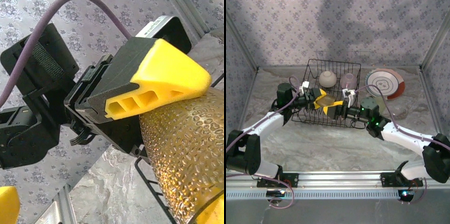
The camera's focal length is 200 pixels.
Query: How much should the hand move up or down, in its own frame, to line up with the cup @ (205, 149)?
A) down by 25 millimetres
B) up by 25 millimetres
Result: B
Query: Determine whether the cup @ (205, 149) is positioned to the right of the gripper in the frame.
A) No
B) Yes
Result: B
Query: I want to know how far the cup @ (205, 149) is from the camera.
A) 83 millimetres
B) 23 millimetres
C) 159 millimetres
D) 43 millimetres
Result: A
